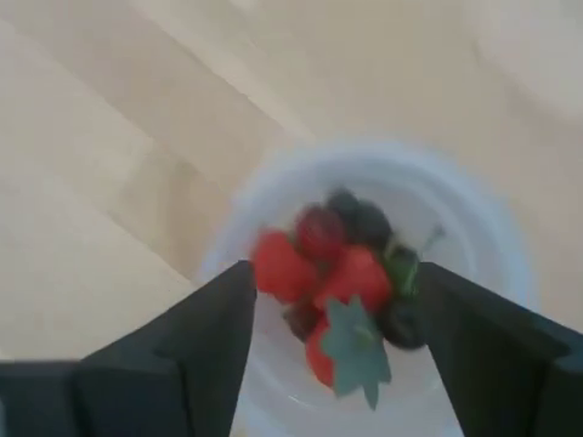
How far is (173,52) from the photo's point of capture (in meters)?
0.208

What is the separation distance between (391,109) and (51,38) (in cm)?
18.5

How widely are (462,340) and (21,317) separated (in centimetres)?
22.4

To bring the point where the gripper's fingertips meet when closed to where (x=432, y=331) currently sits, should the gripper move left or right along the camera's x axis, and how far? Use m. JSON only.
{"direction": "right", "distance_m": 0.022}

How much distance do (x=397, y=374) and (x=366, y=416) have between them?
28 mm

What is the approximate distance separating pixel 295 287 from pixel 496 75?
0.153m

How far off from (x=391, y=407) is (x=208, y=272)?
120mm

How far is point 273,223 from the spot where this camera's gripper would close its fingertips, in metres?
0.101

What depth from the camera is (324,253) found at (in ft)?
0.523

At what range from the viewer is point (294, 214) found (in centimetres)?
20.6

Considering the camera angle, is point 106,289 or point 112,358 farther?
point 106,289

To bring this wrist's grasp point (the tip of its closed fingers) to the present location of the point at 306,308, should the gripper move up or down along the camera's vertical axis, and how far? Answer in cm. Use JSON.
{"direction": "down", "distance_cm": 2.0}

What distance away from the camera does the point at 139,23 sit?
209 mm

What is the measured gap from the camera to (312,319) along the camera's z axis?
0.165 meters

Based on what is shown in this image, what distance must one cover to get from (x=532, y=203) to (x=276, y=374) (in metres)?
0.160

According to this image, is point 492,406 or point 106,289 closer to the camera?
point 492,406

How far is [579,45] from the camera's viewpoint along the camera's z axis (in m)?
0.198

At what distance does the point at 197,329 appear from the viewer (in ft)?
0.216

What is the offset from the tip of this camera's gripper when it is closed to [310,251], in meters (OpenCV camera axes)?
(-0.007, -0.004, 0.052)

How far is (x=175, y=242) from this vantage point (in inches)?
8.21

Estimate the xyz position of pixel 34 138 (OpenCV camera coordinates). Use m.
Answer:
(-0.137, -0.042, 0.212)

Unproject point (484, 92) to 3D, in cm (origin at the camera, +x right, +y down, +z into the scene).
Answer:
(10.1, -6.6, 20.1)

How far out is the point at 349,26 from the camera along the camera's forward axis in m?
0.204

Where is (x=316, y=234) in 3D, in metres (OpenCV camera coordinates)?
(0.010, 0.007, 0.159)

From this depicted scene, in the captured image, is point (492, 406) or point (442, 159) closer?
point (492, 406)
